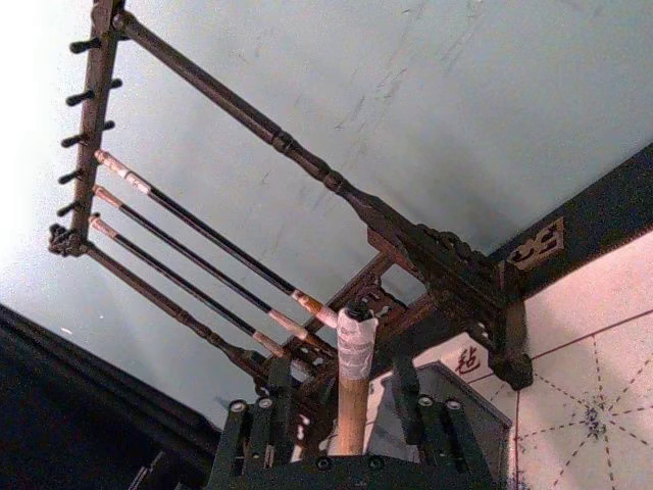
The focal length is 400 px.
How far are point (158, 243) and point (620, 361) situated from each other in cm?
54.3

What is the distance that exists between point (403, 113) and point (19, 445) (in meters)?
1.027

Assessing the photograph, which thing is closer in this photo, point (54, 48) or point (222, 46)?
point (222, 46)

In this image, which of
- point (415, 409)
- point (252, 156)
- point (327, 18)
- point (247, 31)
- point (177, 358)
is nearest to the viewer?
point (415, 409)

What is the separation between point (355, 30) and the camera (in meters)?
0.303

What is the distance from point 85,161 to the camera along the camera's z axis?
0.327m

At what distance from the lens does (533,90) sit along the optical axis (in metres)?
0.286

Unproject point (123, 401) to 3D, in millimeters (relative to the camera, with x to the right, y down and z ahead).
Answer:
(-475, 371, 947)

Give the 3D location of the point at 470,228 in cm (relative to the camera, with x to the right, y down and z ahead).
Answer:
(13.8, -1.6, 37.6)

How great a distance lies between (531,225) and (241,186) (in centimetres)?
29.3

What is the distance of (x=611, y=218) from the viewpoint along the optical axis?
0.858 feet

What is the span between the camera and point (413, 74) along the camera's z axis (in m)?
0.308

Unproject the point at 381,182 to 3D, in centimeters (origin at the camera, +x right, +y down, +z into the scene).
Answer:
(5.4, -6.0, 37.9)

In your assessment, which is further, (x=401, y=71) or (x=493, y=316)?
(x=401, y=71)

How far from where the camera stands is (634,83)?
26.3 centimetres

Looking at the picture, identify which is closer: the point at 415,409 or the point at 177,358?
the point at 415,409

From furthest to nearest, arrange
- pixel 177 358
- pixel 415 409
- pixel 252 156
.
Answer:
pixel 177 358, pixel 252 156, pixel 415 409

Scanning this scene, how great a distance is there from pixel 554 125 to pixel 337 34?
177mm

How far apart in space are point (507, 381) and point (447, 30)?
0.239 metres

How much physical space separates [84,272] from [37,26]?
1.425 ft

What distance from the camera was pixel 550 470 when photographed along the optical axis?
0.190 m

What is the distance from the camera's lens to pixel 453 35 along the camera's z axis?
0.926 feet

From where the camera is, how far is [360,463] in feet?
0.325
